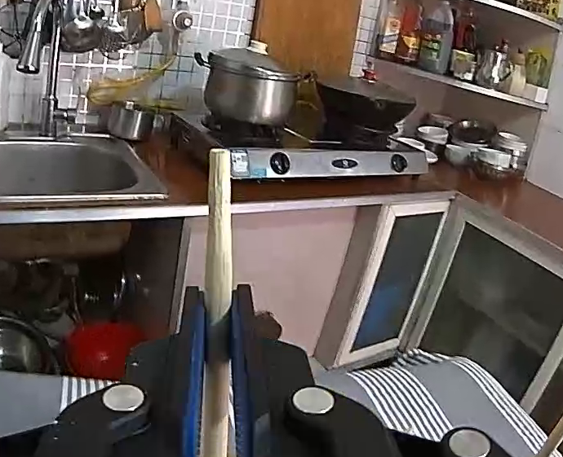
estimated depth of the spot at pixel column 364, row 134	147 cm
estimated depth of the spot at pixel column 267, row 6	151 cm
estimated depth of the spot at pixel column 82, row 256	105 cm
